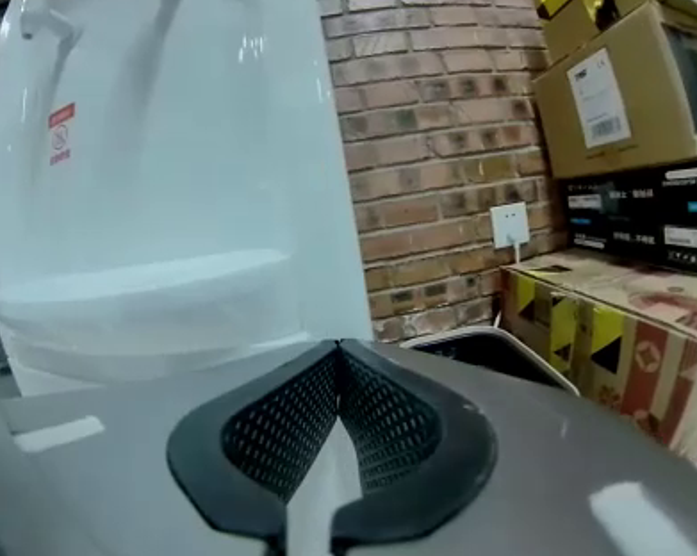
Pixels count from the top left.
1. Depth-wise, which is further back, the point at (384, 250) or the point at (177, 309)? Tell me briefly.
Farther: the point at (384, 250)
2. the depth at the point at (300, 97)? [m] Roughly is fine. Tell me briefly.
The depth is 0.09 m.
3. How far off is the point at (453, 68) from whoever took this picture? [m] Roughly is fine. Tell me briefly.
It's about 0.44 m away.
